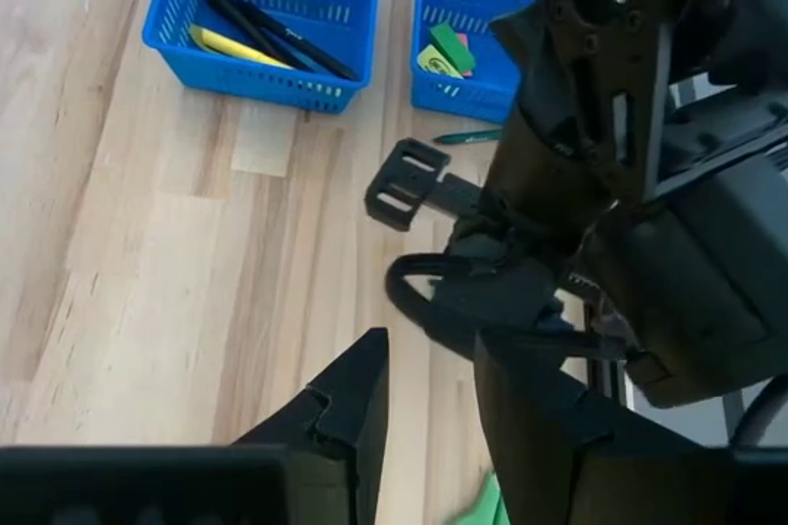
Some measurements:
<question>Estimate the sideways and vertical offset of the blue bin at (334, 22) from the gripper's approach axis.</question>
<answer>It's 6.0 cm to the left and 10.9 cm up in the gripper's frame.</answer>
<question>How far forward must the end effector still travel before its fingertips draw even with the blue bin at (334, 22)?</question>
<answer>Something like 36.0 cm.</answer>
